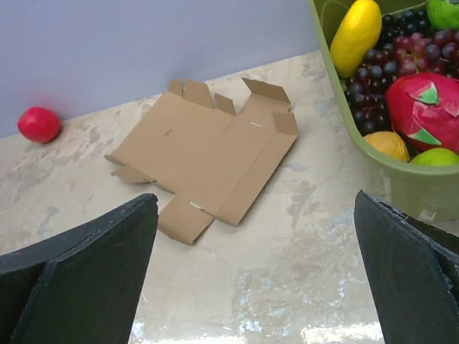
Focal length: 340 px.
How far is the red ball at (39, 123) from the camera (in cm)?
69.8
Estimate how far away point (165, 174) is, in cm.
59.3
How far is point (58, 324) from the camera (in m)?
0.07
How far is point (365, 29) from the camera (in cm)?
49.3
